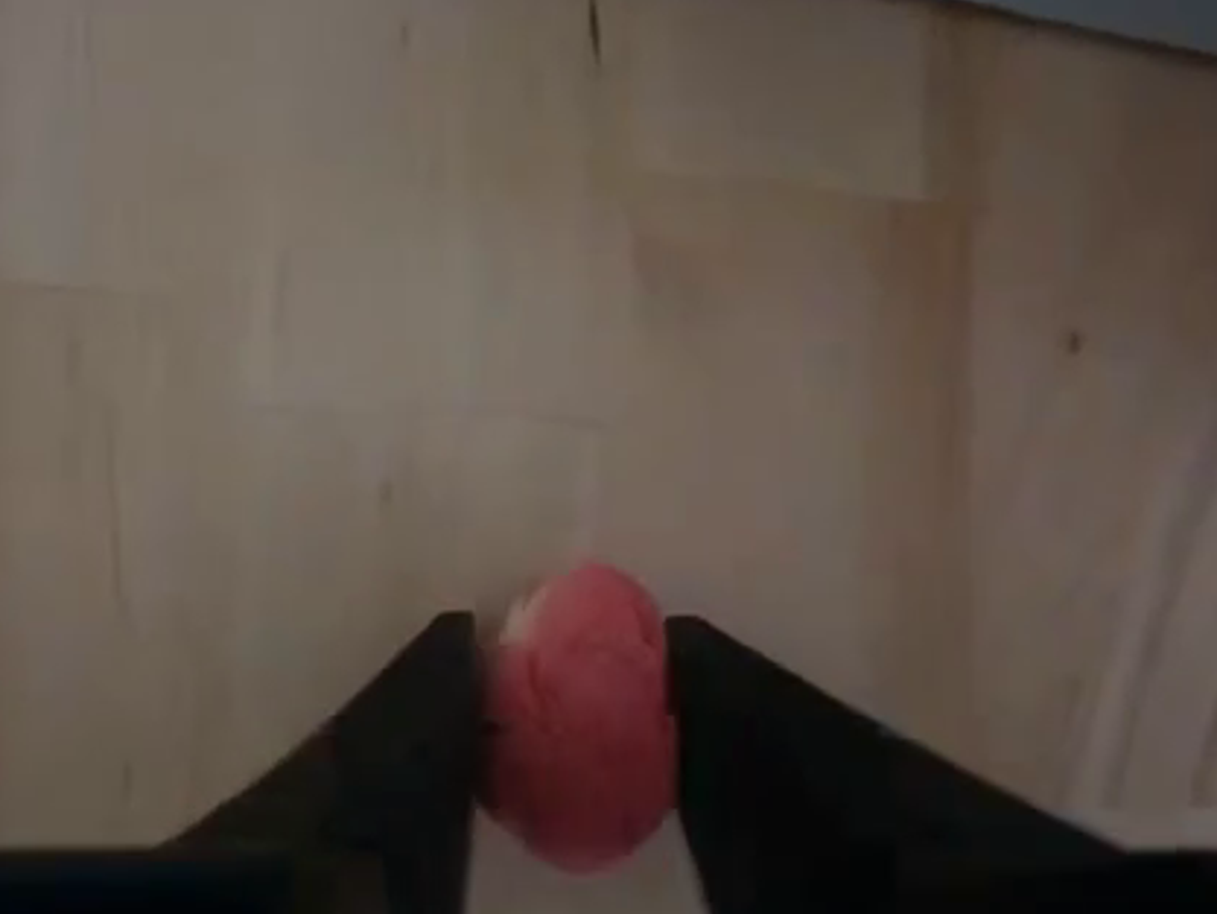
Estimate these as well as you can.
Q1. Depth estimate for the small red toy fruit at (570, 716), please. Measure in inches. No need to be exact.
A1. 4 in

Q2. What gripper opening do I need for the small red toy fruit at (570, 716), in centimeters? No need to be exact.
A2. 2 cm

